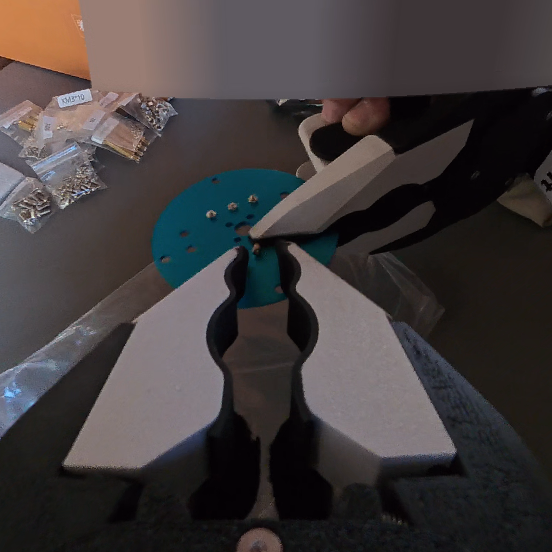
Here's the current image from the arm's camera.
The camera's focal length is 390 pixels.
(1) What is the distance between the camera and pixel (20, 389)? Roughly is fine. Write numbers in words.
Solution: Nine inches.
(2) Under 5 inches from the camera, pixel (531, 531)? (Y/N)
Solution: Y.
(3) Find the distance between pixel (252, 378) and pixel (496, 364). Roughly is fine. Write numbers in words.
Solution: Six inches.
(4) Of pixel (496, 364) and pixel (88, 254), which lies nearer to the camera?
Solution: Pixel (496, 364).
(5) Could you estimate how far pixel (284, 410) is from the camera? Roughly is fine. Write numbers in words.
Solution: Nine inches.
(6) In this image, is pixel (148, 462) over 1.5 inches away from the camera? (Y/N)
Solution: Y.
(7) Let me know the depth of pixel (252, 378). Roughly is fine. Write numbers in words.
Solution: Nine inches.
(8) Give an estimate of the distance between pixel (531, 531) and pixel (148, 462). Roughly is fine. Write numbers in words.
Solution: Two inches.
